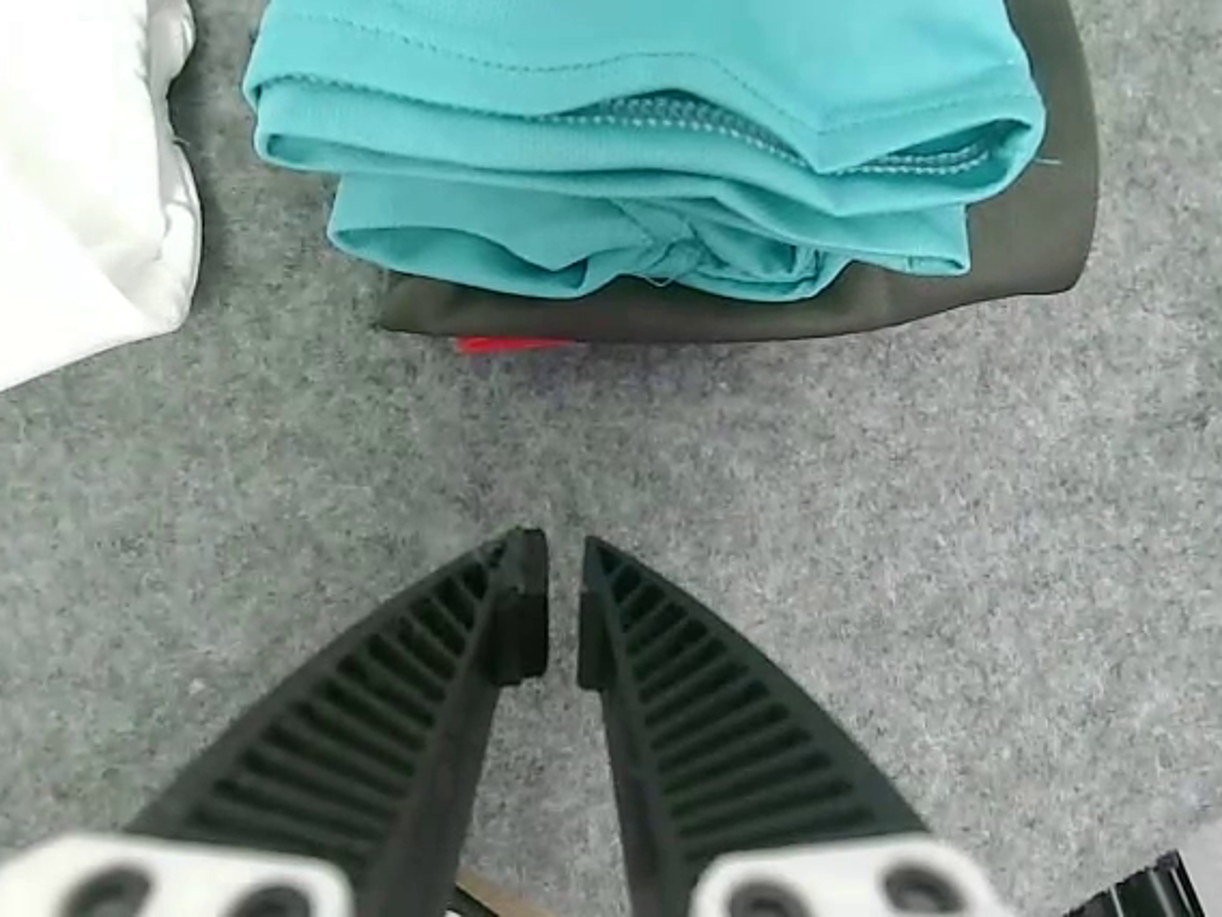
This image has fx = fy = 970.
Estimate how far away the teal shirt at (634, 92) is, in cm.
17.6
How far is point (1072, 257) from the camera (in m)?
0.212
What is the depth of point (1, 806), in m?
0.200
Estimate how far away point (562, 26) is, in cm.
17.9
